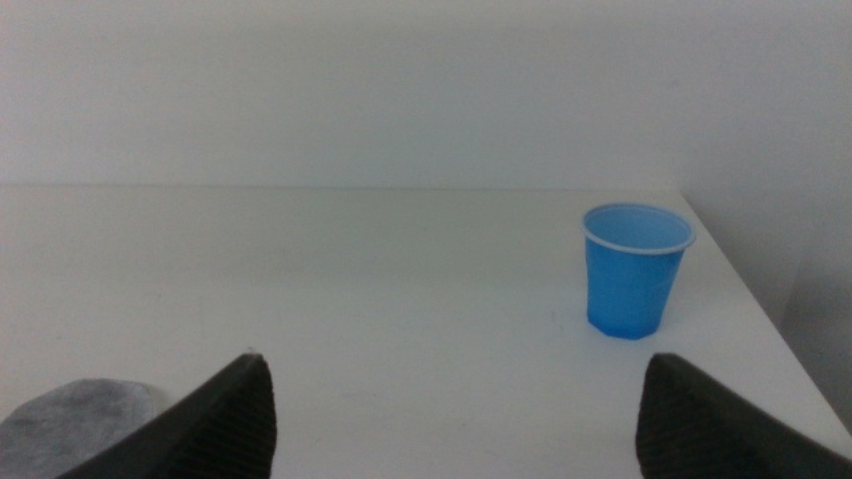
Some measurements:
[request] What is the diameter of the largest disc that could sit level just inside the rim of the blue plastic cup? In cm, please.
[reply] 6.0 cm
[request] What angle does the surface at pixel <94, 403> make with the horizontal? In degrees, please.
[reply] 2°
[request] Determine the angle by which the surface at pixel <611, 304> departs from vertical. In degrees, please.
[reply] 10°
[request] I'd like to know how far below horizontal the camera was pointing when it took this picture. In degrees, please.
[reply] 27°
